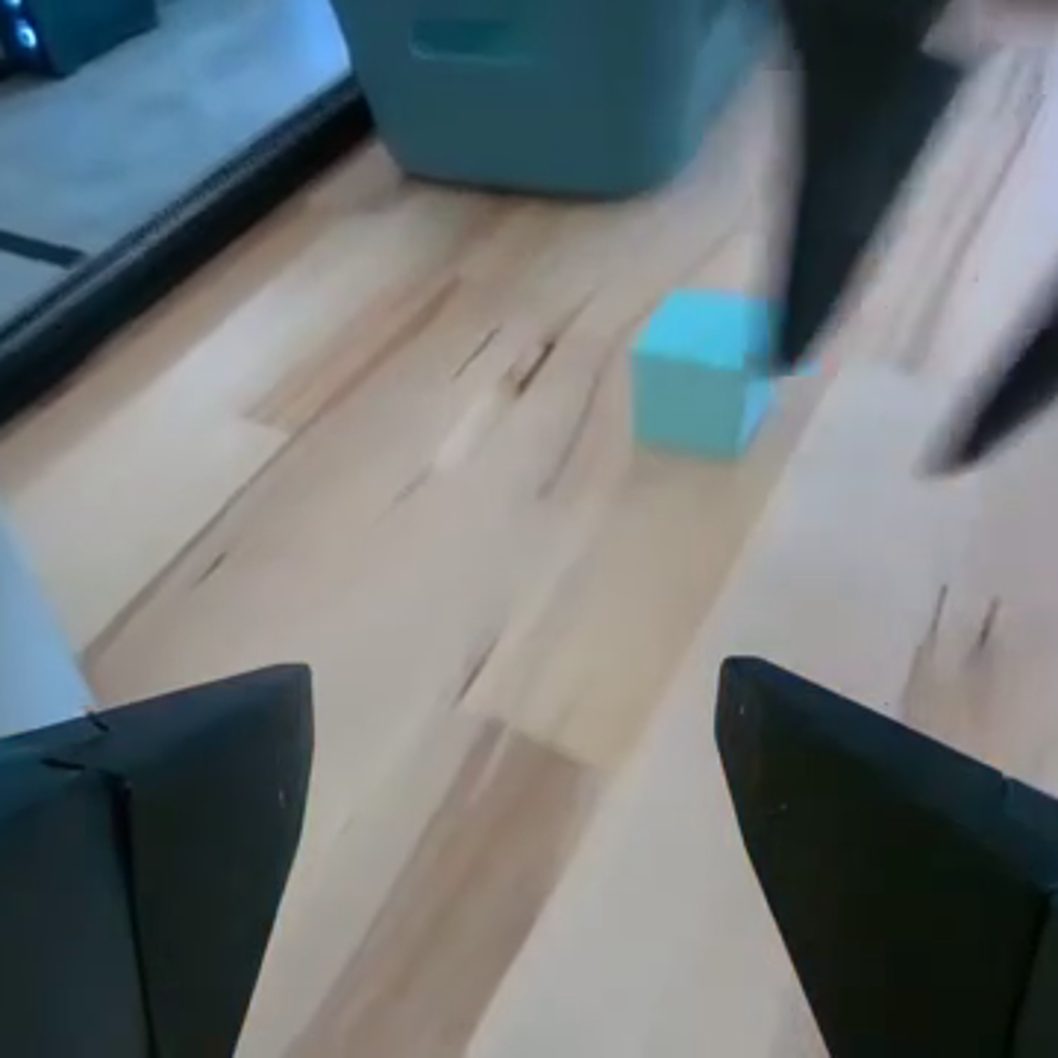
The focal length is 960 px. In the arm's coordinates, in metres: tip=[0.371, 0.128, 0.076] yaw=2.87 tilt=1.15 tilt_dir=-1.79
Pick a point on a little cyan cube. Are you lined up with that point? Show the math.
Little cyan cube: at (700, 371)
Going straight down, the gripper lands at: (545, 990)
Gap right in the picture: about 0.052 m
Gap up in the picture: about 0.132 m
Picture right, in the arm's axes = (cos(yaw), sin(yaw)) = (cos(2.87), sin(2.87)) = (-0.963, 0.268)
Picture up, in the arm's axes = (-sin(yaw), cos(yaw)) = (-0.268, -0.963)
Move = gap right * picture right + gap up * picture up = 0.052 * (-0.963, 0.268) + 0.132 * (-0.268, -0.963) = (-0.085, -0.113) m
Target = tip + move = (0.371, 0.128) + (-0.085, -0.113) = (0.286, 0.015) m
Length of the move = sqrt((-0.085)^2 + (-0.113)^2) = 0.141 m
Lined up (within 0.02 m)? 0.141 >= 0.02, so no
